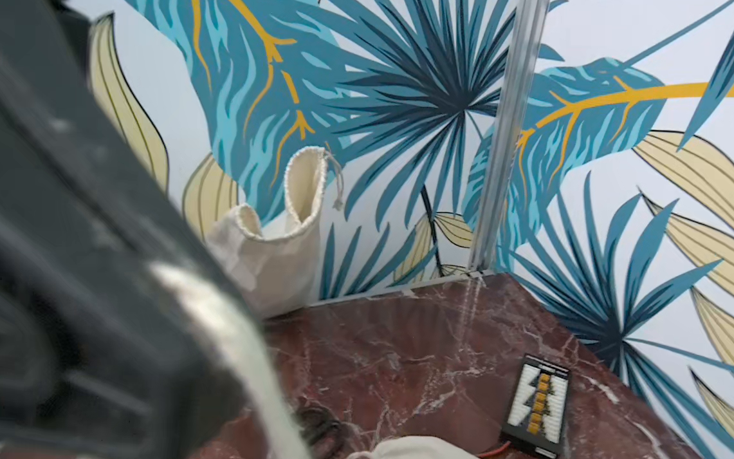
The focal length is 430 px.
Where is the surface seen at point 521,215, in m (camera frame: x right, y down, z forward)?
(0.272, -0.023, 0.731)

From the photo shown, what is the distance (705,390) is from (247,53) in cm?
66.1

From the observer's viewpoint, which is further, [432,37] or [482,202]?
[482,202]

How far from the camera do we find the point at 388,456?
43.7cm

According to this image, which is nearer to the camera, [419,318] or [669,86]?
[669,86]

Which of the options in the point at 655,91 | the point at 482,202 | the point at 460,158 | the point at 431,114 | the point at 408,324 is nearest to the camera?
the point at 655,91

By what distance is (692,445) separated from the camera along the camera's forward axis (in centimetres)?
45.4

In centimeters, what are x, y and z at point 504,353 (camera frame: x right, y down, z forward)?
(19.8, 16.6, 58.6)

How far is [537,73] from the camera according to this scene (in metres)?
0.673

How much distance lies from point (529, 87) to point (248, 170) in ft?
1.457

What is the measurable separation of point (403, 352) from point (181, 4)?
0.451 m

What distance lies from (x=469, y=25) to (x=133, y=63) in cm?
42.8

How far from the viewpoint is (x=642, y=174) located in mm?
511

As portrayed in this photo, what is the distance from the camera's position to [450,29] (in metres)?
0.641

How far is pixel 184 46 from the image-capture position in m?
0.544

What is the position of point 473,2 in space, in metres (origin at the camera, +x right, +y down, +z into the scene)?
(0.158, -0.298, 0.638)

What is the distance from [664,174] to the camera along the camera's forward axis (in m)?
0.484

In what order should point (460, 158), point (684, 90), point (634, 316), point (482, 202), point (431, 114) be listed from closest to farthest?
1. point (684, 90)
2. point (634, 316)
3. point (431, 114)
4. point (460, 158)
5. point (482, 202)

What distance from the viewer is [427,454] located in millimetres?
428

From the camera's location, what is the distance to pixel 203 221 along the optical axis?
2.068ft

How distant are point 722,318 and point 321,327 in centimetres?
50.2

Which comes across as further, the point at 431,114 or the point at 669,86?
the point at 431,114

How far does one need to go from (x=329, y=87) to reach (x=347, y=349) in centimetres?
32.7
